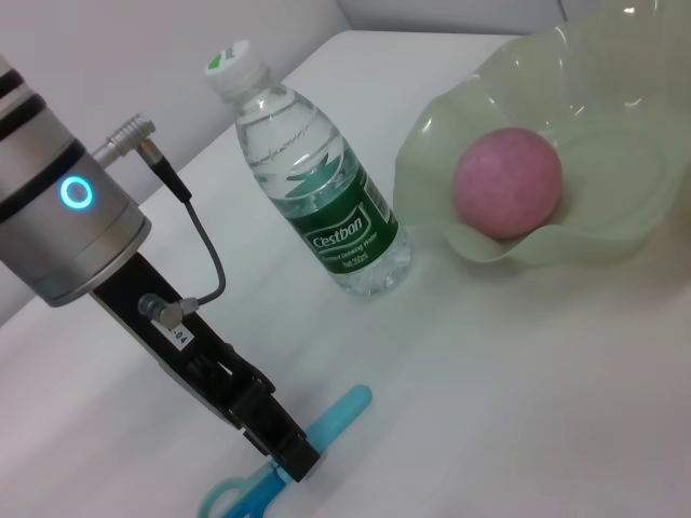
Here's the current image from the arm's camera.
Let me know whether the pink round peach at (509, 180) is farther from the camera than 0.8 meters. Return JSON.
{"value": false}

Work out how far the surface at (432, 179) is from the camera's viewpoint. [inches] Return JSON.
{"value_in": 17.0}

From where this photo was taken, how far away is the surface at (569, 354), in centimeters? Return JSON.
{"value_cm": 33.0}

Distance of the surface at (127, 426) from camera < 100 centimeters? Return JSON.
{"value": true}

